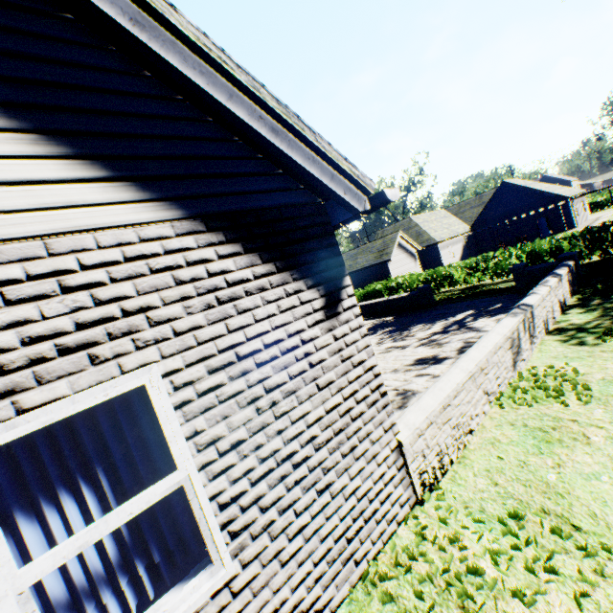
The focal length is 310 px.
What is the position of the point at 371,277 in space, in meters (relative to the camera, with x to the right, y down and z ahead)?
(6.42, -2.90, 30.45)

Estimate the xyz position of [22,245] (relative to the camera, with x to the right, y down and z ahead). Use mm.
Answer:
(-1630, -349, 1759)

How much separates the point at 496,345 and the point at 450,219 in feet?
143

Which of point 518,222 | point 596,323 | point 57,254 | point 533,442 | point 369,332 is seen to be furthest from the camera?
point 518,222

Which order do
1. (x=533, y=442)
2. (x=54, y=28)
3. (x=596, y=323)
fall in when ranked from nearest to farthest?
(x=54, y=28) → (x=533, y=442) → (x=596, y=323)

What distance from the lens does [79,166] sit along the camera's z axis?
1988 millimetres

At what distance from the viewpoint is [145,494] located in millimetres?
1929

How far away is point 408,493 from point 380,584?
3.00 feet

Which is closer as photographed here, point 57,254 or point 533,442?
point 57,254

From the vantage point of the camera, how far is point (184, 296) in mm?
2264

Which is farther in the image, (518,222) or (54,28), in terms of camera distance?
(518,222)

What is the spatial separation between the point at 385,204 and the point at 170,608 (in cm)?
357

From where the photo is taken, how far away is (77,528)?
1949 mm

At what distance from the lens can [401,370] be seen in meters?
7.51

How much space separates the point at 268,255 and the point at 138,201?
1075mm

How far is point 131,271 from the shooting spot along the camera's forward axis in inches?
81.8

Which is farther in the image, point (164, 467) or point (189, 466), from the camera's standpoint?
point (164, 467)

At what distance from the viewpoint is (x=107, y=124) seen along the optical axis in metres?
2.12

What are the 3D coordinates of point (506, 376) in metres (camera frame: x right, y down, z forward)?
(3.44, 1.21, 5.28)

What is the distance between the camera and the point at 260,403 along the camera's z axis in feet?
8.20

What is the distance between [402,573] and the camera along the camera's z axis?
2783 mm

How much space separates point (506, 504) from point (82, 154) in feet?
15.5

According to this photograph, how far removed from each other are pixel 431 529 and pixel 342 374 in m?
1.83
